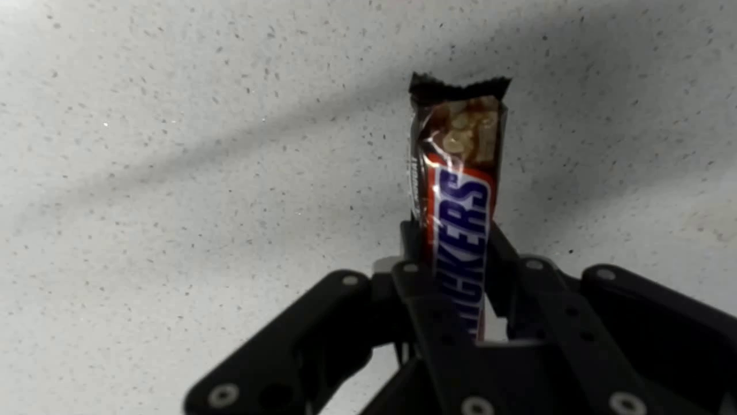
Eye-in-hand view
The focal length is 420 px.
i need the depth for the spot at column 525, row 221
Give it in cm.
Roughly 25.2 centimeters
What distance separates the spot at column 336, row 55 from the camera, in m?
Roughly 0.208 meters
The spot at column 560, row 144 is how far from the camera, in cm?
Roughly 23.2 centimeters
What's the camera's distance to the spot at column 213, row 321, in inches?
Roughly 10.9 inches
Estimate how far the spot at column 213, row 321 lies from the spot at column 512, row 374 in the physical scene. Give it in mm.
Roughly 237 millimeters
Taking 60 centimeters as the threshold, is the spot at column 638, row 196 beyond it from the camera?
No
